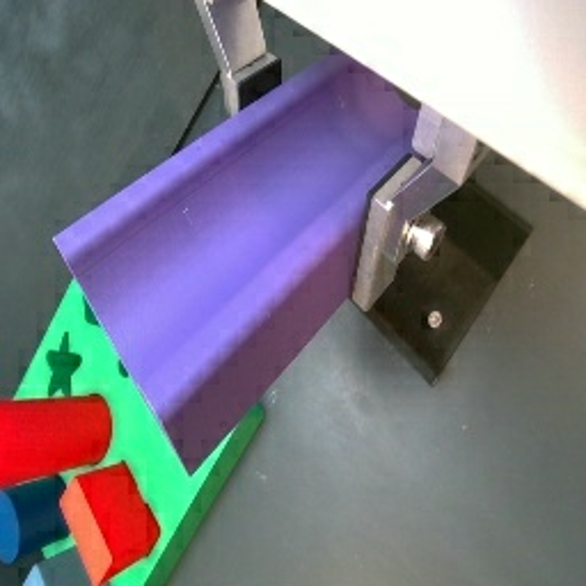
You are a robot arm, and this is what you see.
**depth from camera for the spot at (568, 326)
Give it in centimetres. A rough figure will do.**
It's roughly 26 centimeters from the lens.

**Find the depth of the spot at (193, 227). Give it in centimetres. A rough figure will do.**
About 12 centimeters.

**How far into the scene is the spot at (69, 133), counting from the camera (centimetres)? A rough figure will do.**
About 38 centimeters from the camera.

**For this image, determine the depth of the spot at (449, 484). Give it in centimetres. A rough figure will do.**
Depth: 27 centimeters.

